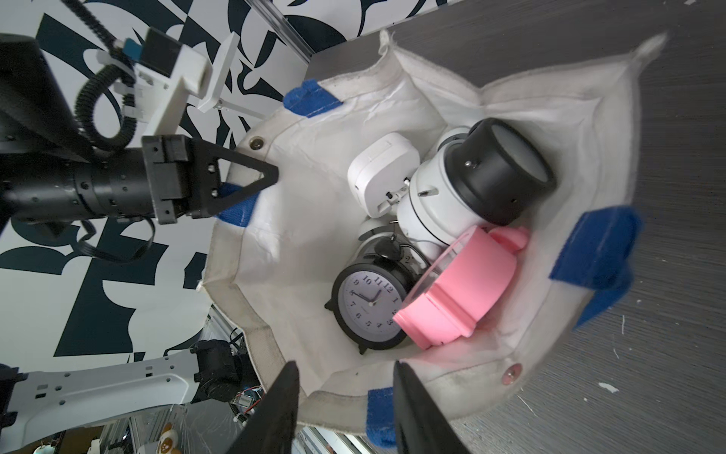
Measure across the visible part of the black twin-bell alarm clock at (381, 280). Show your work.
Real size ≈ 13.0 cm
Opposite edges: (356, 342), (398, 239)
Apparent size = √((398 − 356)² + (342 − 239)²) = 111 px
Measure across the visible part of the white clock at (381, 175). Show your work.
Real size ≈ 7.9 cm
Opposite edges: (356, 199), (414, 147)
Apparent size = √((414 − 356)² + (199 − 147)²) = 78 px
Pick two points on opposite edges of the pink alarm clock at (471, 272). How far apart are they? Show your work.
Real size ≈ 11.8 cm
Opposite edges: (417, 344), (506, 227)
Apparent size = √((506 − 417)² + (344 − 227)²) = 147 px
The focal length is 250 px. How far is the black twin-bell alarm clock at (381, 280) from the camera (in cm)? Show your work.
Depth = focal length × real size ÷ apparent size = 250 × 13.0 ÷ 111 = 29.3 cm
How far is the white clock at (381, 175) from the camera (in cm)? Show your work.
Depth = focal length × real size ÷ apparent size = 250 × 7.9 ÷ 78 = 25.3 cm
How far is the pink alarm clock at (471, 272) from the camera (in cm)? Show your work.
Depth = focal length × real size ÷ apparent size = 250 × 11.8 ÷ 147 = 20.1 cm
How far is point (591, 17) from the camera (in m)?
0.33
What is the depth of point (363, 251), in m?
0.32
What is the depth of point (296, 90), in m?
0.25
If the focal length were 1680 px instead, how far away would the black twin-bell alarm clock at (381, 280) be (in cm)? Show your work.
Depth = focal length × real size ÷ apparent size = 1680 × 13.0 ÷ 111 = 196.8 cm
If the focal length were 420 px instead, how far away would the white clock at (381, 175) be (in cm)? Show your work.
Depth = focal length × real size ÷ apparent size = 420 × 7.9 ÷ 78 = 42.5 cm
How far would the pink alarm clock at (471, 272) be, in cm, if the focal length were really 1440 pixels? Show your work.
Depth = focal length × real size ÷ apparent size = 1440 × 11.8 ÷ 147 = 115.6 cm
